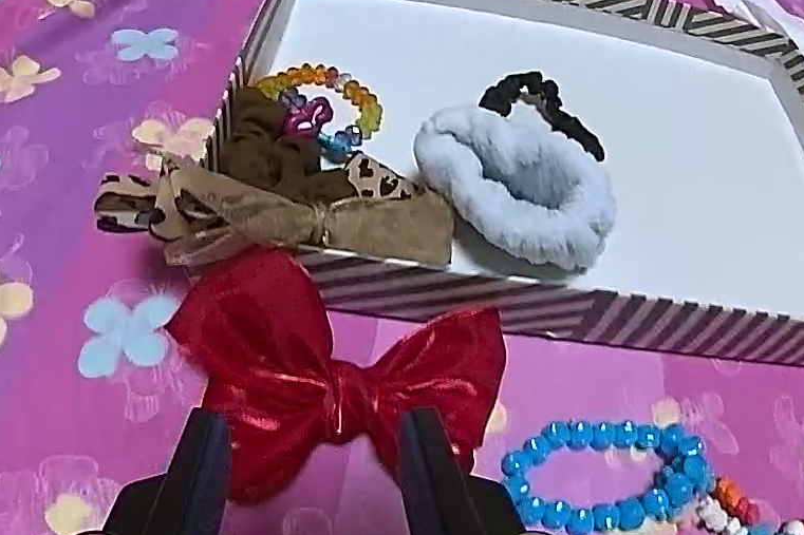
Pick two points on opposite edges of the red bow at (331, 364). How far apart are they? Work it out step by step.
True size: about 9.8 cm
Endpoints: (207, 384), (503, 337)
Size in pixels = sqrt((503 - 207)^2 + (384 - 337)^2) = 300 px
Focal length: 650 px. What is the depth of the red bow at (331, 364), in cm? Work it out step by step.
Distance = focal length * true size / size in pixels = 650 * 9.8 / 300 = 21.2 cm
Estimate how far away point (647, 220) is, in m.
0.275
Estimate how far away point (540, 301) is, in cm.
21.6
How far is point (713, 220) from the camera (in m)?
0.276
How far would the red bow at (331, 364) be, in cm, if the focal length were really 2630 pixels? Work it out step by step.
Distance = focal length * true size / size in pixels = 2630 * 9.8 / 300 = 85.9 cm
